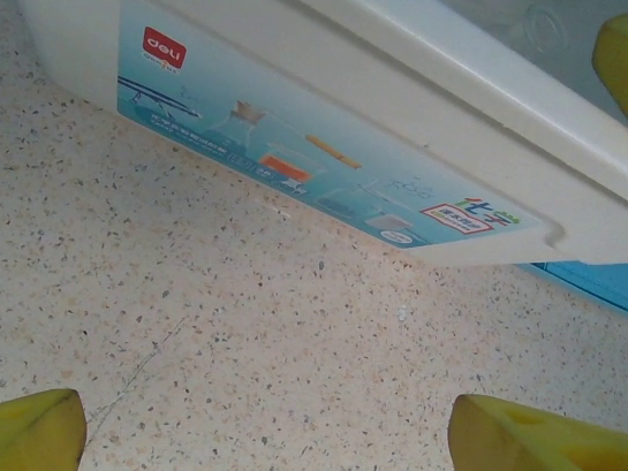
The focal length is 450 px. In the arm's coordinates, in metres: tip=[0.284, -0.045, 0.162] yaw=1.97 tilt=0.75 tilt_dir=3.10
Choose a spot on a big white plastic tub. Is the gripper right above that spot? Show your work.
Big white plastic tub: at (449, 92)
Spot straight below the gripper: (160, 371)
Gap right in the image ~ 0.049 m
Gap up in the image ~ 0.080 m
Image right, in the arm's axes = (cos(yaw), sin(yaw)) = (cos(1.97), sin(1.97)) = (-0.389, 0.921)
Image up, in the arm's axes = (-sin(yaw), cos(yaw)) = (-0.921, -0.389)
Move = gap right * image right + gap up * image up = 0.049 * (-0.389, 0.921) + 0.080 * (-0.921, -0.389) = (-0.093, 0.014) m
New position = tip + move = (0.284, -0.045) + (-0.093, 0.014) = (0.191, -0.031) m
Distance to move = sqrt((-0.093)**2 + 0.014**2) = 0.094 m
Lined up (within 0.02 m)? 0.094 >= 0.02, so no
